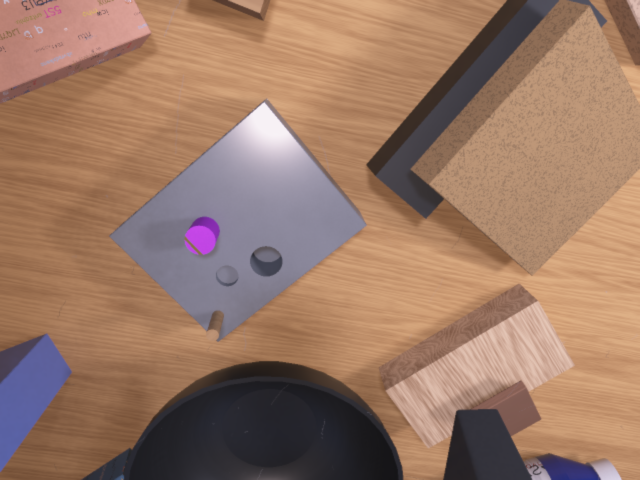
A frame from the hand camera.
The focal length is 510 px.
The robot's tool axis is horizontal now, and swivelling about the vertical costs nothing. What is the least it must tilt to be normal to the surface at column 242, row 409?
Approx. 90°
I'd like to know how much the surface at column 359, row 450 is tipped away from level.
Approx. 49°
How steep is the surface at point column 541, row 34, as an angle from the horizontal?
Approx. 66°
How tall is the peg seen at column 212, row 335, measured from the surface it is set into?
Approx. 2.4 centimetres
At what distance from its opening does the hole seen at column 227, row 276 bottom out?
Approx. 0.5 centimetres
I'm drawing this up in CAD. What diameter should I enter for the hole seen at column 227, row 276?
Approx. 1.3 centimetres
